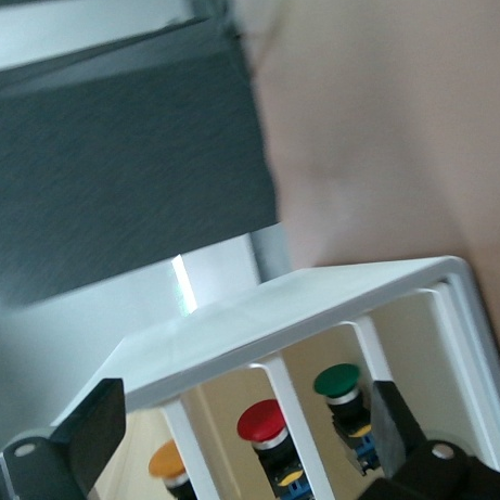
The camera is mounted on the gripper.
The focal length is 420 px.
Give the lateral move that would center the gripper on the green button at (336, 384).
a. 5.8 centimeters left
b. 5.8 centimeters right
b. 5.8 centimeters right
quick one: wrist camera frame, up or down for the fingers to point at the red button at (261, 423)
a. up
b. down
b. down
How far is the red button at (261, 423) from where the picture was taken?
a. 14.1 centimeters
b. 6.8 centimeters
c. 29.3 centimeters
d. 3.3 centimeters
c. 29.3 centimeters
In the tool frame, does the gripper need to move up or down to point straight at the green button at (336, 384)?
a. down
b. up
a. down
